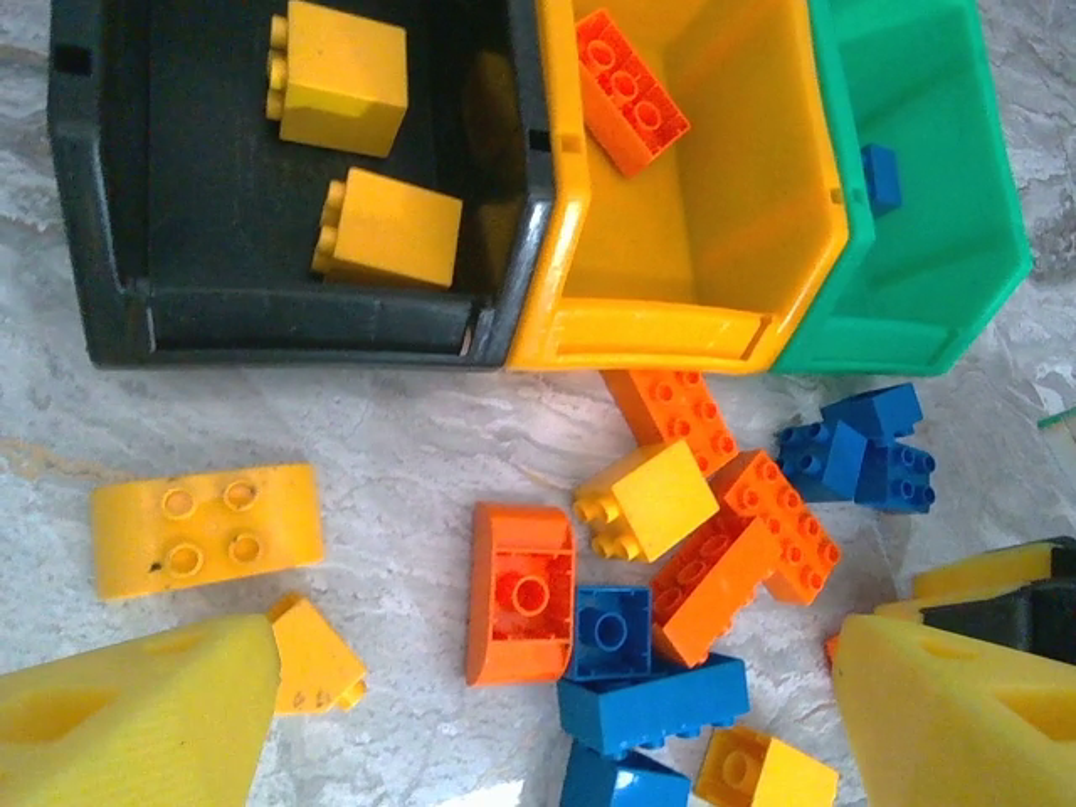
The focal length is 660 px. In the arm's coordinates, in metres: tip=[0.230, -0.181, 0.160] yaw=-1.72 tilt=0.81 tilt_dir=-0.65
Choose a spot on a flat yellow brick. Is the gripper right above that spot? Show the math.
Flat yellow brick: at (204, 528)
Going straight down, the gripper lands at: (359, 600)
Gap right in the image ≈ -0.050 m
Gap up in the image ≈ 0.022 m
Image right, in the arm's axes = (cos(yaw), sin(yaw)) = (cos(-1.72), sin(-1.72)) = (-0.149, -0.989)
Image up, in the arm's axes = (-sin(yaw), cos(yaw)) = (0.989, -0.149)
Move = gap right × image right + gap up × image up = -0.050 × (-0.149, -0.989) + 0.022 × (0.989, -0.149) = (0.029, 0.046) m
Goal = tip + move = (0.230, -0.181) + (0.029, 0.046) = (0.259, -0.135) m
Length of the move = √(0.029² + 0.046²) = 0.054 m
Lined up (within 0.02 m)? 0.054 ≥ 0.02, so no
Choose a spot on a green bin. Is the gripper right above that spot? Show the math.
Green bin: at (957, 221)
Going straight down, the gripper lands at: (359, 600)
Gap right in the image ≈ 0.260 m
Gap up in the image ≈ 0.174 m
Image right, in the arm's axes = (cos(yaw), sin(yaw)) = (cos(-1.72), sin(-1.72)) = (-0.149, -0.989)
Image up, in the arm's axes = (-sin(yaw), cos(yaw)) = (0.989, -0.149)
Move = gap right × image right + gap up × image up = 0.260 × (-0.149, -0.989) + 0.174 × (0.989, -0.149) = (0.133, -0.283) m
Goal = tip + move = (0.230, -0.181) + (0.133, -0.283) = (0.363, -0.464) m
Length of the move = √(0.133² + (-0.283)²) = 0.313 m
Lined up (within 0.02 m)? 0.313 ≥ 0.02, so no
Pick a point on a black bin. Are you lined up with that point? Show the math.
Black bin: at (101, 253)
Going straight down, the gripper lands at: (359, 600)
Gap right in the image ≈ -0.078 m
Gap up in the image ≈ 0.084 m
Image right, in the arm's axes = (cos(yaw), sin(yaw)) = (cos(-1.72), sin(-1.72)) = (-0.149, -0.989)
Image up, in the arm's axes = (-sin(yaw), cos(yaw)) = (0.989, -0.149)
Move = gap right × image right + gap up × image up = -0.078 × (-0.149, -0.989) + 0.084 × (0.989, -0.149) = (0.095, 0.065) m
Goal = tip + move = (0.230, -0.181) + (0.095, 0.065) = (0.325, -0.116) m
Length of the move = √(0.095² + 0.065²) = 0.115 m
Lined up (within 0.02 m)? 0.115 ≥ 0.02, so no
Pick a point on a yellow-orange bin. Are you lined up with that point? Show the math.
Yellow-orange bin: at (740, 185)
Going straight down, the gripper lands at: (359, 600)
Gap right in the image ≈ 0.138 m
Gap up in the image ≈ 0.168 m
Image right, in the arm's axes = (cos(yaw), sin(yaw)) = (cos(-1.72), sin(-1.72)) = (-0.149, -0.989)
Image up, in the arm's axes = (-sin(yaw), cos(yaw)) = (0.989, -0.149)
Move = gap right × image right + gap up × image up = 0.138 × (-0.149, -0.989) + 0.168 × (0.989, -0.149) = (0.146, -0.162) m
Goal = tip + move = (0.230, -0.181) + (0.146, -0.162) = (0.376, -0.343) m
Length of the move = √(0.146² + (-0.162)²) = 0.218 m
Lined up (within 0.02 m)? 0.218 ≥ 0.02, so no
